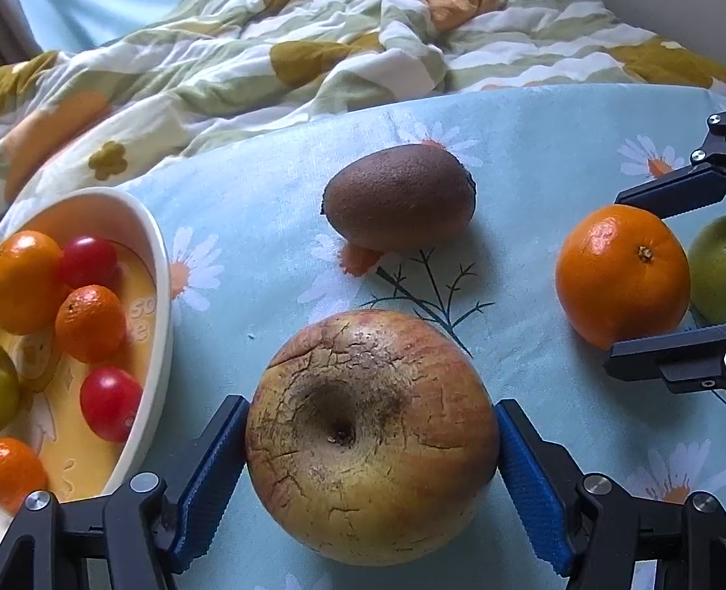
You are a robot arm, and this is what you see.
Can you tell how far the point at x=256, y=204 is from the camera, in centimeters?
20.8 centimeters
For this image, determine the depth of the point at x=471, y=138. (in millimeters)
213 millimeters
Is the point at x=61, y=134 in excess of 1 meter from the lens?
no
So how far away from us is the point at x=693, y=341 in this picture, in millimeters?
90 millimeters
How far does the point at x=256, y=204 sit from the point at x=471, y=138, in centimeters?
12.6 centimeters
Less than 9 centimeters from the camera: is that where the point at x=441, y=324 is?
no
